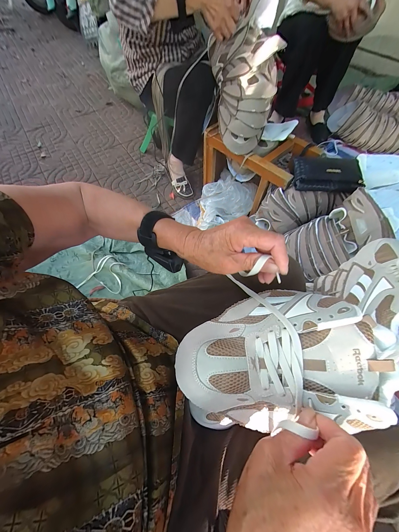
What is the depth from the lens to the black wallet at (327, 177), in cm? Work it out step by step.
Edge pixels: (292, 173), (362, 175)
Physical span parallel to the image plane ≈ 21.9 cm
Span in the image = √((362 - 292)² + (175 - 173)²) = 70 px
Focal length ≈ 200 px
Depth = focal length × physical span / span in the image = 200 × 21.9 / 70 = 62.6 cm
